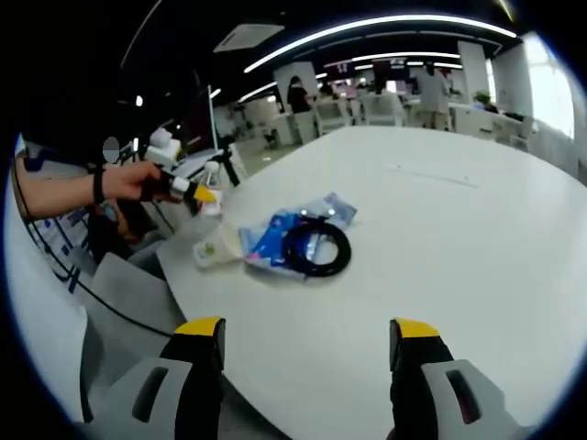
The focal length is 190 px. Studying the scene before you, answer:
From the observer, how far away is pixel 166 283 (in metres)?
0.367

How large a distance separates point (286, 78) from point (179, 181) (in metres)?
5.283

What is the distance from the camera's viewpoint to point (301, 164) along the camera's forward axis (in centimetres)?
67.5

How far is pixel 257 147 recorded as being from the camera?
4345mm

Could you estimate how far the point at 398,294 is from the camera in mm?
220

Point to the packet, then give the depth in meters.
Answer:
[266, 240], 0.351 meters

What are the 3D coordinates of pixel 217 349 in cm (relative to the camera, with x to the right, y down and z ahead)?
(-4.2, 6.0, 7.9)

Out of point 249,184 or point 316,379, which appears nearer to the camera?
point 316,379

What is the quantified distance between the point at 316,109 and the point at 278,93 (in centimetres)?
268.2

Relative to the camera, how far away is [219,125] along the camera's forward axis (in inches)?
170.75

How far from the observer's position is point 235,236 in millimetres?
352

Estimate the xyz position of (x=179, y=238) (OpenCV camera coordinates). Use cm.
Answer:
(-36.8, 2.2, 50.5)

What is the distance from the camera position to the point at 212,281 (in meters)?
0.329

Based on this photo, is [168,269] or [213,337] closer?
[213,337]

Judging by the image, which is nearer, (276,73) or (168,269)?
(168,269)

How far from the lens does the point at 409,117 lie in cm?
221.0

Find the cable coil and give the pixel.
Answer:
(316,247)

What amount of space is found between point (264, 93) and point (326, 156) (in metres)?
5.003

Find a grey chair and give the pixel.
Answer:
[119,293]

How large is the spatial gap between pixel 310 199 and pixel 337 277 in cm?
23.7
